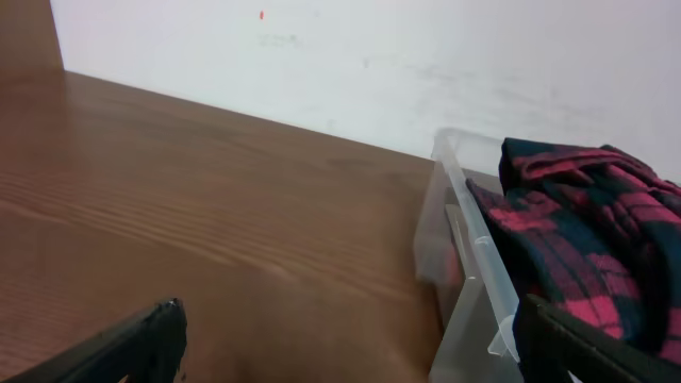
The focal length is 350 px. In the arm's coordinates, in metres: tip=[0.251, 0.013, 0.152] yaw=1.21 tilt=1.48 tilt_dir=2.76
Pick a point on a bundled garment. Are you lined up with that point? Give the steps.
Bundled garment: at (585, 219)
Spot straight below the gripper: below the picture
Error right in the picture ≈ 0.165 m
Error up in the picture ≈ 0.116 m
Picture right, in the arm's axes = (cos(yaw), sin(yaw)) = (cos(1.21), sin(1.21)) = (0.353, 0.936)
Picture up, in the arm's axes = (-sin(yaw), cos(yaw)) = (-0.936, 0.353)
Move = error right × picture right + error up × picture up = 0.165 × (0.353, 0.936) + 0.116 × (-0.936, 0.353) = (-0.050, 0.195) m
New position = tip + move = (0.251, 0.013) + (-0.050, 0.195) = (0.201, 0.208) m
Length of the move = √((-0.050)² + 0.195²) = 0.201 m
Lined up (within 0.02 m)? 0.201 ≥ 0.02, so no
